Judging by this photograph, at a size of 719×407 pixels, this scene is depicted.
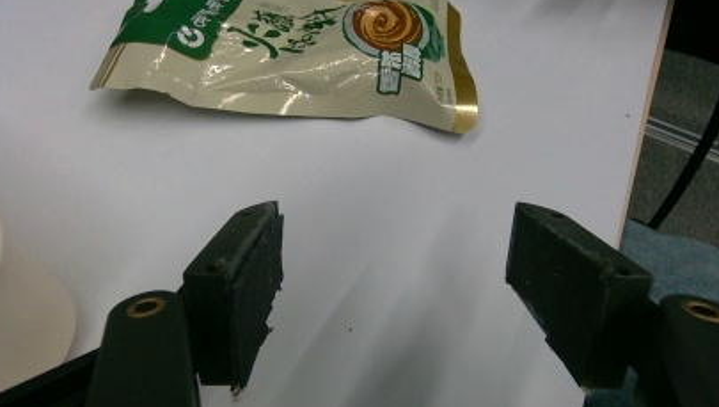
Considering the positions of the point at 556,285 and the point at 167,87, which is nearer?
the point at 556,285

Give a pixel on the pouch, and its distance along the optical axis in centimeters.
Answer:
(297, 52), 19.7 centimeters

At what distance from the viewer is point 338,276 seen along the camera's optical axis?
0.145 metres

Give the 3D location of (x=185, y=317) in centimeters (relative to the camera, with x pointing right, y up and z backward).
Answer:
(-2.9, -1.9, -6.4)

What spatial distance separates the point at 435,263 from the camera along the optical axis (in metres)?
0.149

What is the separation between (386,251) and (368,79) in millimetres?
84

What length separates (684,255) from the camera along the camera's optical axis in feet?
0.885

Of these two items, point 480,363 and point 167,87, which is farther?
point 167,87

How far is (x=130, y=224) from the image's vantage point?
0.153 meters

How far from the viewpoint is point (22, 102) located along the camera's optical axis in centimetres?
18.8

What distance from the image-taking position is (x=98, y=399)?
0.048 m

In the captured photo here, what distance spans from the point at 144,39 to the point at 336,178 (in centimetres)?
11.5

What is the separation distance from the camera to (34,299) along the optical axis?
0.112 metres

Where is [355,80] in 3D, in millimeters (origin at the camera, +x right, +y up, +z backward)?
(-2, 58, -183)

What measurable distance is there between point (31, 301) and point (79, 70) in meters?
0.146

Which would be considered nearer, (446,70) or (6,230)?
(6,230)

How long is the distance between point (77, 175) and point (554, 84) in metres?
0.241

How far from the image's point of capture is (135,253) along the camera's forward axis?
0.146 m
